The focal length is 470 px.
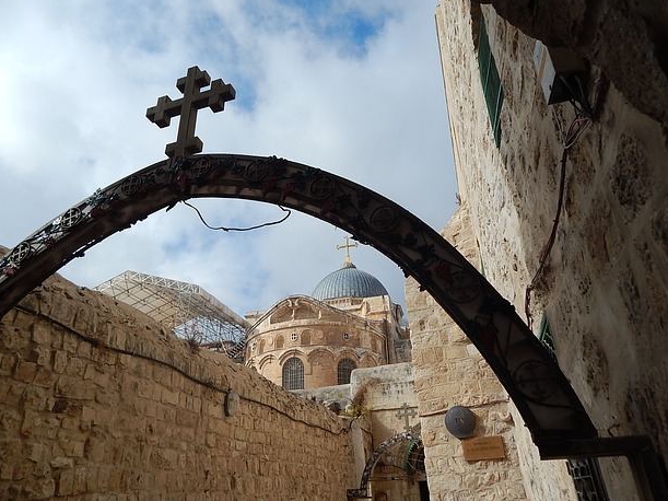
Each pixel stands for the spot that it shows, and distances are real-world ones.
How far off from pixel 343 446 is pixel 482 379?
18.6ft

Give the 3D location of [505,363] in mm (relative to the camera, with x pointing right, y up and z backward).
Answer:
(760, -501, -2066)

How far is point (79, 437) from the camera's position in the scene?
4047mm

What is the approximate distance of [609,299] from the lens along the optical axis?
1668mm

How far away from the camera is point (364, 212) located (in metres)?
2.69

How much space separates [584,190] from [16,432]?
404 cm

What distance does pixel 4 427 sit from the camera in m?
3.42

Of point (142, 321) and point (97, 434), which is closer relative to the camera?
point (97, 434)

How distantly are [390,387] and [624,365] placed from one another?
43.1 ft

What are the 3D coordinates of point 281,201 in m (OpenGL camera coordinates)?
(-0.33, 0.31, -3.00)

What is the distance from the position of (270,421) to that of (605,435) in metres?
6.69

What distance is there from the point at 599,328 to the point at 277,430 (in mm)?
7157

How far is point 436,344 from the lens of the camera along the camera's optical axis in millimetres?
7581

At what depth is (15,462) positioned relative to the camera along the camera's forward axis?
11.3 feet

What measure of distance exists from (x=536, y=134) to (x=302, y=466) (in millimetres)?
8270

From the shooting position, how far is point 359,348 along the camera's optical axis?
27.6 meters

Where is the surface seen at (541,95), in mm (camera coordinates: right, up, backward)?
(931, 693, -2097)

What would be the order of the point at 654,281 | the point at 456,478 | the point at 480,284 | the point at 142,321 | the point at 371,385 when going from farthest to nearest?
the point at 371,385 → the point at 456,478 → the point at 142,321 → the point at 480,284 → the point at 654,281

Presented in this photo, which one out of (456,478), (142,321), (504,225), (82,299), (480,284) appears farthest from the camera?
(456,478)

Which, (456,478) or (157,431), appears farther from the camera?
(456,478)

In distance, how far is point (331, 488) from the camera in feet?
33.5

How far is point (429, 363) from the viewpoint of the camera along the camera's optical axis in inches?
294

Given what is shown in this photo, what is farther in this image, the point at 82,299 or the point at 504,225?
the point at 82,299
